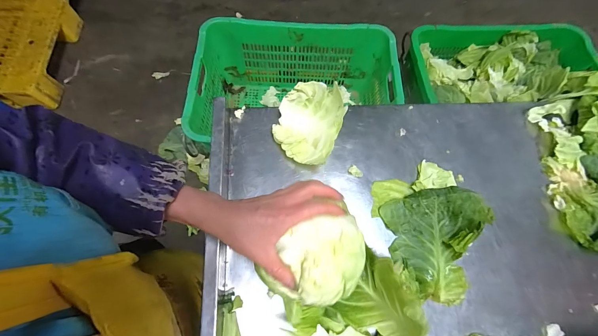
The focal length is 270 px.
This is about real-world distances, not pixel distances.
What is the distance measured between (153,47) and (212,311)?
4.915 ft

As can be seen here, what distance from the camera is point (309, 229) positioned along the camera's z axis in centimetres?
31.7

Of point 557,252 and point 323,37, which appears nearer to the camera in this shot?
point 557,252

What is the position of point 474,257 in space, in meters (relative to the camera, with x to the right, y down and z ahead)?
(0.293, 0.149, 0.450)

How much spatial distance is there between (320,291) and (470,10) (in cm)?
210.4

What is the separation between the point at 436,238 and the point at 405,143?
0.574ft

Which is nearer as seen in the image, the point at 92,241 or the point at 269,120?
the point at 92,241

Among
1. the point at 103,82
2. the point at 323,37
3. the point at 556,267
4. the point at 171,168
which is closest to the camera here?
the point at 171,168

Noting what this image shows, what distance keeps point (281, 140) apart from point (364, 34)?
583 mm

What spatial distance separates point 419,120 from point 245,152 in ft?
1.103

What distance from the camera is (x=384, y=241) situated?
44.4cm

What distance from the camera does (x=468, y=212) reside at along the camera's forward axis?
416mm

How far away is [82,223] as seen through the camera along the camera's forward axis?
20.2 centimetres

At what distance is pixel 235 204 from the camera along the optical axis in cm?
30.8

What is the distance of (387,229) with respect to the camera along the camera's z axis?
450 millimetres

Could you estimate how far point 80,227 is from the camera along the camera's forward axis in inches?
7.85

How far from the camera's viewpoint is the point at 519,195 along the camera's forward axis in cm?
48.9

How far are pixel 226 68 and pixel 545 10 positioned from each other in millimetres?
1950

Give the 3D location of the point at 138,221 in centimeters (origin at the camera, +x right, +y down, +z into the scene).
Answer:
(-15.9, 5.3, 26.7)

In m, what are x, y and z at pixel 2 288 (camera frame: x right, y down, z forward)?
(-0.158, 0.064, 0.144)

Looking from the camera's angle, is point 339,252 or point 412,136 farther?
point 412,136

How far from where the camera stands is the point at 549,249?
0.461 m

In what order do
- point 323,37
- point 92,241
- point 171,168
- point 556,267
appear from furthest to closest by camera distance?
1. point 323,37
2. point 556,267
3. point 171,168
4. point 92,241
